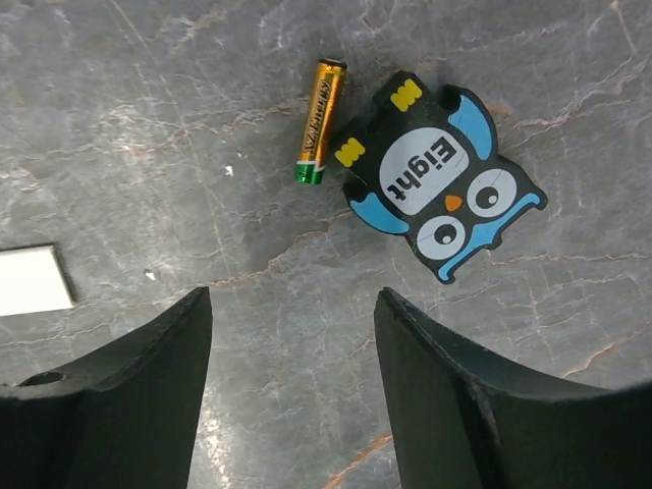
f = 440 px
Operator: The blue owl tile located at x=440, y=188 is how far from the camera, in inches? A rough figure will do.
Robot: 6 in.
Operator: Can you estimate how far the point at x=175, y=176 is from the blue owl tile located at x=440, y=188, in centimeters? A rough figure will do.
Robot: Straight line: 10 cm.
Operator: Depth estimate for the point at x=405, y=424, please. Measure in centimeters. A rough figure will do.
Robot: About 11 cm.
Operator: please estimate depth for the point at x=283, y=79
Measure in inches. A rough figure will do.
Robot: 6 in, roughly.
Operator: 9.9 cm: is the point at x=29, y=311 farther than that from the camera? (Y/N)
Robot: Y
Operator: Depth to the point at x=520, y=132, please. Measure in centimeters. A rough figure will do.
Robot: It's 17 cm away.
